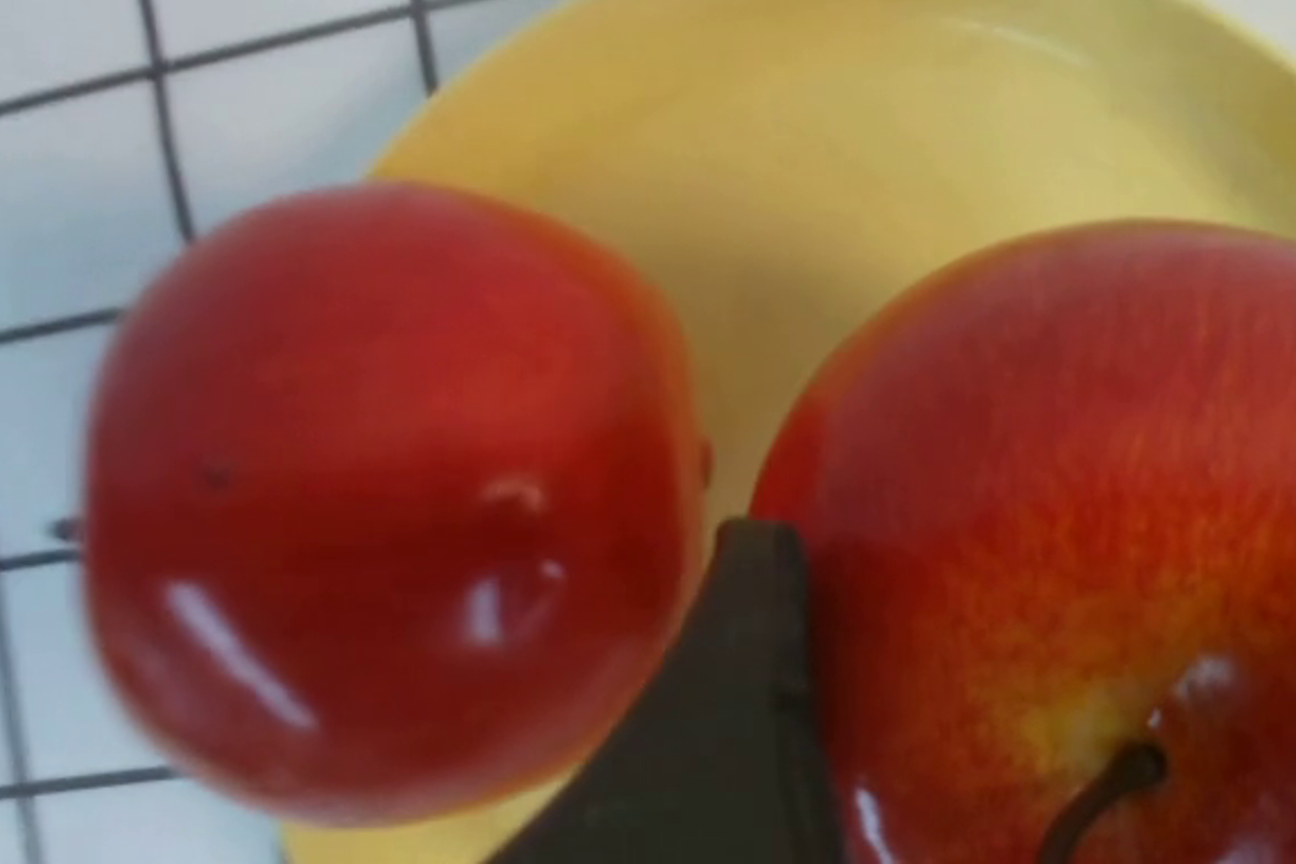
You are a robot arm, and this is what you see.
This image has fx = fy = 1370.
**Question:** In a per-half count of items, which half's total, left or right, does the red apple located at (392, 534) not add to?
**Answer:** right

**Question:** Suppose the image were accidentally flipped top-to-bottom. On which side of centre would the red apple then be, left or right?
**Answer:** left

